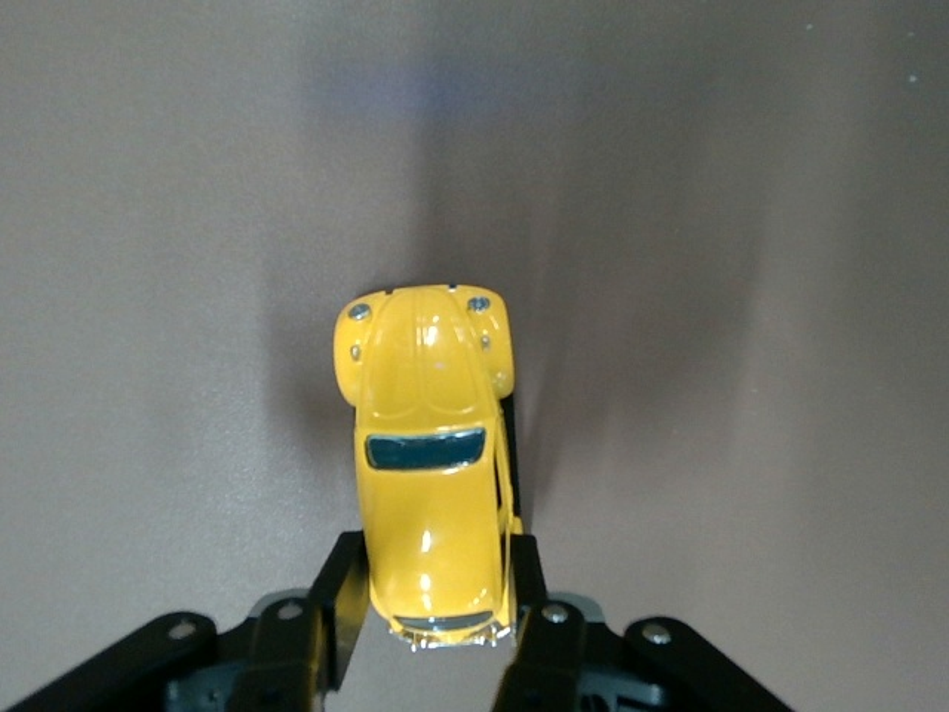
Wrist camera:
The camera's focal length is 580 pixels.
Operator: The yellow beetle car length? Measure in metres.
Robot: Around 0.095 m long.
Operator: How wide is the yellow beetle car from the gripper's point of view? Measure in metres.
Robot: roughly 0.039 m
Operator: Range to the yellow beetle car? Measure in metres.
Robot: Close to 0.146 m.
